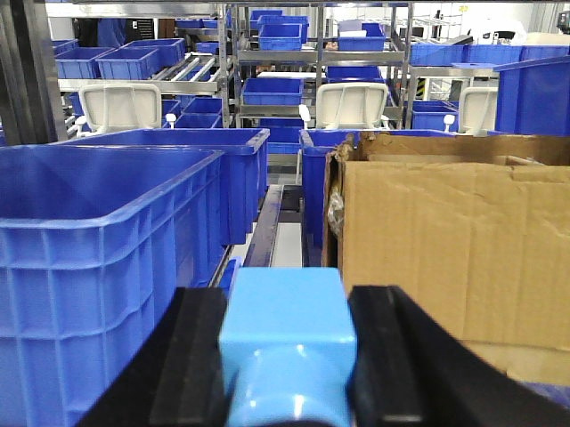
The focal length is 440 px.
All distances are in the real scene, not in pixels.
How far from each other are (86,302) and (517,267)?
330 millimetres

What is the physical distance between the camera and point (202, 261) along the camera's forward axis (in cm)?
56.1

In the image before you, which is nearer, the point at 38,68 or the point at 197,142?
the point at 38,68

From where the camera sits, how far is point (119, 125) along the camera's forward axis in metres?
2.177

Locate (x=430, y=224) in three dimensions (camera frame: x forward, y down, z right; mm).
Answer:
(372, 21, 121)

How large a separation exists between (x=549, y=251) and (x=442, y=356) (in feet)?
1.107

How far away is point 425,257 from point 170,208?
228 millimetres

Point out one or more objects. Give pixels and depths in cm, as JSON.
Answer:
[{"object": "cardboard box", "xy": [454, 249], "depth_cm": 37.3}, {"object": "light blue block", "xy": [285, 302], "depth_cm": 10.1}]

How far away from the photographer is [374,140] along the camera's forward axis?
651mm

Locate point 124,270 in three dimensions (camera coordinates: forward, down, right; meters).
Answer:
(0.312, 0.050, -0.115)

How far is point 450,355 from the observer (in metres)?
0.080

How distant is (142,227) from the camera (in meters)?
0.334

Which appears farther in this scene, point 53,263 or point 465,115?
point 465,115

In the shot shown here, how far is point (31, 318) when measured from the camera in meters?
0.288

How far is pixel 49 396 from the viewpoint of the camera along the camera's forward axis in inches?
11.95

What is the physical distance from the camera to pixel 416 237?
1.231ft

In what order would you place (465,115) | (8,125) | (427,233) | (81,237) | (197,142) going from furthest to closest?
1. (465,115)
2. (197,142)
3. (8,125)
4. (427,233)
5. (81,237)
